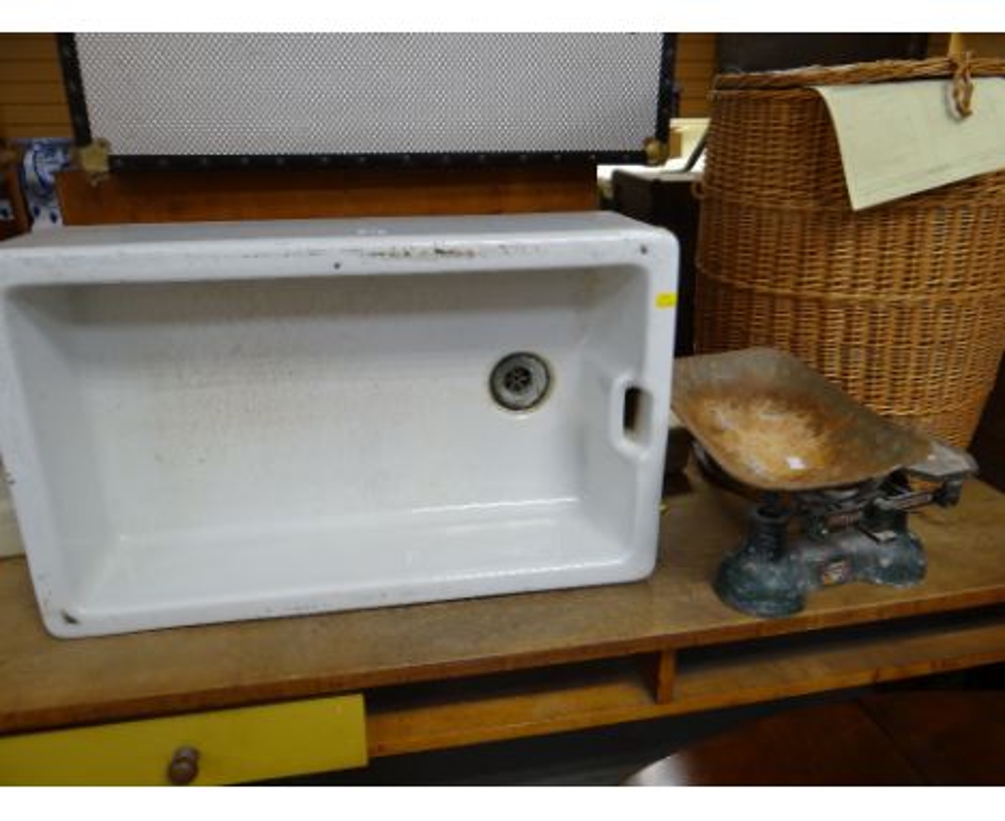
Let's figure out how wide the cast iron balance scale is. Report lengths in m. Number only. 0.39
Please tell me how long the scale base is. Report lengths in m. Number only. 0.24
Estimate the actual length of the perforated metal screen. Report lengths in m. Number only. 0.69
